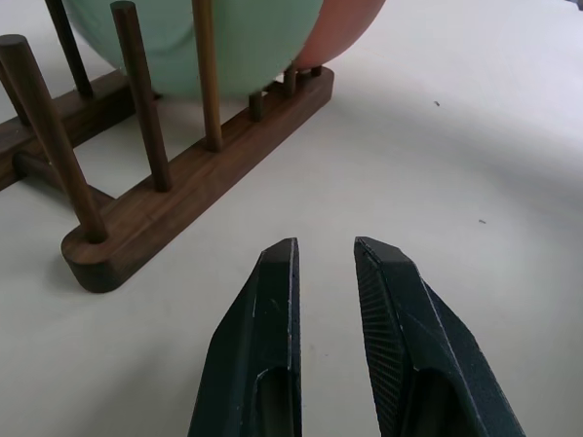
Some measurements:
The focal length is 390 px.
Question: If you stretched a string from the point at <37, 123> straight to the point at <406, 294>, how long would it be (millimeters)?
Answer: Approx. 118 mm

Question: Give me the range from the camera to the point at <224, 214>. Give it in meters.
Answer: Approx. 0.194 m

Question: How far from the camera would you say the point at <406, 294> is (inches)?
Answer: Approx. 2.8 in

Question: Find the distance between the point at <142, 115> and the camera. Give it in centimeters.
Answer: Approx. 14.6 cm

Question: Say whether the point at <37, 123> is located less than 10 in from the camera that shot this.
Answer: Yes

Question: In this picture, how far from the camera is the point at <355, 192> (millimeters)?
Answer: Approx. 211 mm

